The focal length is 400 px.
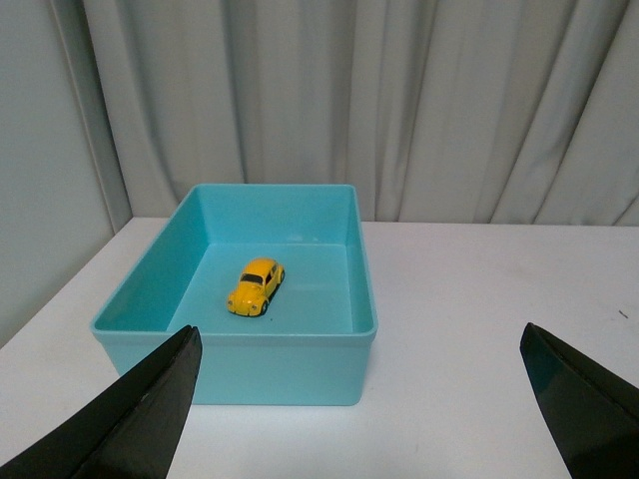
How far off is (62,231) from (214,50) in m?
0.32

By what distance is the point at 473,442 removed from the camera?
348mm

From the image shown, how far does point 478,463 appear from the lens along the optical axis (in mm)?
332

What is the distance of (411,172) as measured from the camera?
25.01 inches

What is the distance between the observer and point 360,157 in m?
0.62

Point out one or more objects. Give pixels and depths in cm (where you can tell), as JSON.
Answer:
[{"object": "beetle", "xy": [256, 286], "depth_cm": 46.7}, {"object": "bin", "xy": [290, 364]}]

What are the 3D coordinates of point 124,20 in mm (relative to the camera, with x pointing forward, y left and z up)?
(526, 260, 300)

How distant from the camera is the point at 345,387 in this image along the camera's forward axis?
36.0cm

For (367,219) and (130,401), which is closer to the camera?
(130,401)

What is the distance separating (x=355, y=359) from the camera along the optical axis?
33.0 cm

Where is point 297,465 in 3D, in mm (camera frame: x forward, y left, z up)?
(330, 18, -183)

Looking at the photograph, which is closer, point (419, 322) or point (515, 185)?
point (419, 322)

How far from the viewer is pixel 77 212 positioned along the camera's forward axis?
22.30 inches

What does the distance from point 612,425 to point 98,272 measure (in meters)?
0.62

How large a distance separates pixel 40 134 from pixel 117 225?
7.71 inches

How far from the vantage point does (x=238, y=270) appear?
0.56 m

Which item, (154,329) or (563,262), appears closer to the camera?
(154,329)

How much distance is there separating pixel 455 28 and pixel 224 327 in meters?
0.48
